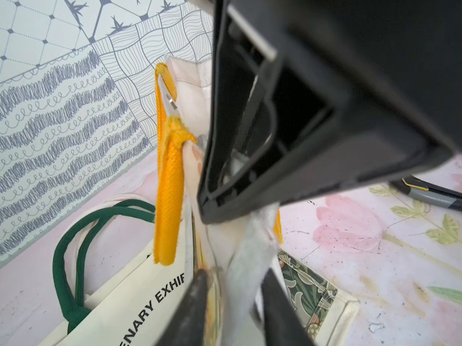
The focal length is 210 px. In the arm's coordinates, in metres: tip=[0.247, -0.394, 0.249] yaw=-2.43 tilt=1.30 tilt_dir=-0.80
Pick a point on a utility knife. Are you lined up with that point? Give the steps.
Utility knife: pixel (454, 203)
Spot straight below the gripper: below the image
Gap right in the image ≈ 0.294 m
Gap up in the image ≈ 0.154 m
Image right, in the arm's axes = (cos(yaw), sin(yaw)) = (cos(-2.43), sin(-2.43)) = (-0.757, -0.653)
Image up, in the arm's axes = (-sin(yaw), cos(yaw)) = (0.653, -0.757)
Move = gap right × image right + gap up × image up = 0.294 × (-0.757, -0.653) + 0.154 × (0.653, -0.757) = (-0.122, -0.309) m
New position = tip + move = (0.247, -0.394) + (-0.122, -0.309) = (0.125, -0.703) m
Distance to move = √((-0.122)² + (-0.309)²) = 0.332 m
Lined up (within 0.02 m)? 0.332 ≥ 0.02, so no
